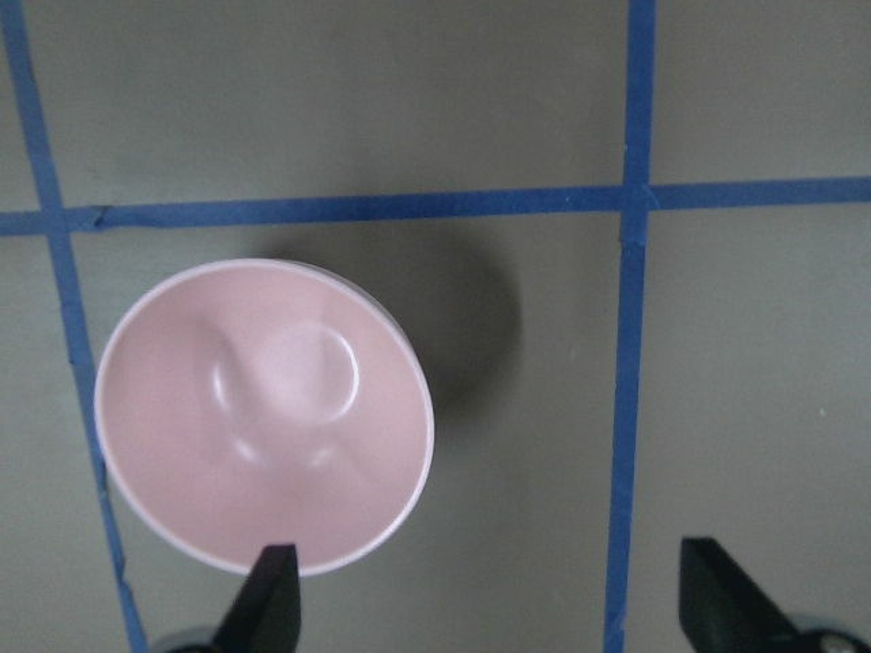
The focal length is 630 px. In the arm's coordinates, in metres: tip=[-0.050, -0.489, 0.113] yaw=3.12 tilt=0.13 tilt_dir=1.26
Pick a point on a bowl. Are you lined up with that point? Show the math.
Bowl: pixel (266, 408)
Going straight down, the gripper lands at: (477, 403)
Gap right in the image ≈ -0.091 m
Gap up in the image ≈ -0.001 m
Image right, in the arm's axes = (cos(yaw), sin(yaw)) = (cos(3.12), sin(3.12)) = (-1.000, 0.022)
Image up, in the arm's axes = (-sin(yaw), cos(yaw)) = (-0.022, -1.000)
Move = gap right × image right + gap up × image up = -0.091 × (-1.000, 0.022) + (-0.001) × (-0.022, -1.000) = (0.091, -0.001) m
Target = tip + move = (-0.050, -0.489) + (0.091, -0.001) = (0.041, -0.490) m
Length of the move = √(0.091² + (-0.001)²) = 0.091 m
Lined up (within 0.02 m)? 0.091 ≥ 0.02, so no
